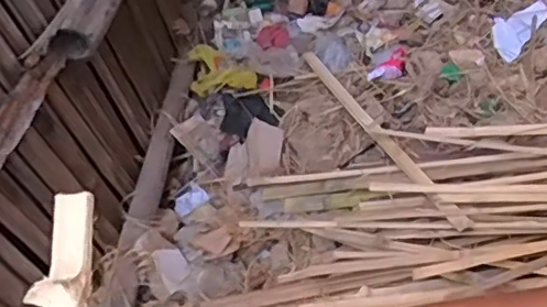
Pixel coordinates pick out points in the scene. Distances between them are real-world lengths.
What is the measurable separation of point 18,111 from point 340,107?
53.3 cm

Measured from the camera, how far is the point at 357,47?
4.085 ft

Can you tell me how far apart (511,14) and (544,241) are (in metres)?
0.587

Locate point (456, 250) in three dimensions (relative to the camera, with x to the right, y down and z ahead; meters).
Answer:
(0.257, 0.137, 0.839)

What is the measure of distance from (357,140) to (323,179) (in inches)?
4.92

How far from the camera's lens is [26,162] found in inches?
33.59

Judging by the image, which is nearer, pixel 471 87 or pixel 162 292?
pixel 162 292

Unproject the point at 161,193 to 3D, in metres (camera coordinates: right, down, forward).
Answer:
(-0.182, 0.067, 1.102)

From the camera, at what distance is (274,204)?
1039 mm

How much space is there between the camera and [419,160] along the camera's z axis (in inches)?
39.75

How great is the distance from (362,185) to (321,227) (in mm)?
110

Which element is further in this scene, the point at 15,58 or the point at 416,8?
the point at 416,8

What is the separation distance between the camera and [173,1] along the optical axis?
1387mm

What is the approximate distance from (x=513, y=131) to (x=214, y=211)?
20.82 inches

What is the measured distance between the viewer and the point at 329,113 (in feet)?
3.765

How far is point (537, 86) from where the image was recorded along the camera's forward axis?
1079mm

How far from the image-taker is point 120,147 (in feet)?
3.560

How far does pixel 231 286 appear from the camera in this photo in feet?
3.215

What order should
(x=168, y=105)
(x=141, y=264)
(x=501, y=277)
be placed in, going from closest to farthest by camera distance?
1. (x=501, y=277)
2. (x=141, y=264)
3. (x=168, y=105)

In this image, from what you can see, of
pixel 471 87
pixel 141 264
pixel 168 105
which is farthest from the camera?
pixel 168 105

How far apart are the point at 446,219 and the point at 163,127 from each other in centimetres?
55.3

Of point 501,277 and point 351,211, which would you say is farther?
point 351,211

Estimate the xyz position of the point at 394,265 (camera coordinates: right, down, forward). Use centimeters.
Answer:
(17.5, 16.2, 87.1)
